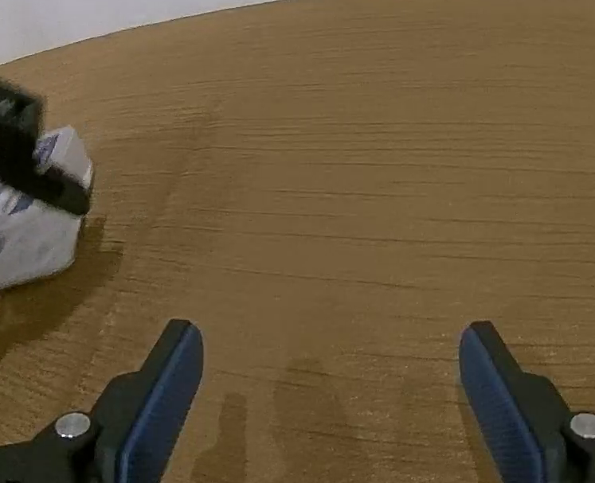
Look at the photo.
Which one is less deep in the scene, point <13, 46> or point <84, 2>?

point <84, 2>

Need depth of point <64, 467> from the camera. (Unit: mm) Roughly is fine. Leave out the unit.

67

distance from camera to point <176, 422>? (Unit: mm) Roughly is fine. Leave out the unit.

95

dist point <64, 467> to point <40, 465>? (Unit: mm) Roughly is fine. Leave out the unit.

4

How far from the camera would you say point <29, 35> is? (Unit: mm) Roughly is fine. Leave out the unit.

515

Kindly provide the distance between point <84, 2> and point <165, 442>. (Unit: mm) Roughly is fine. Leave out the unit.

525

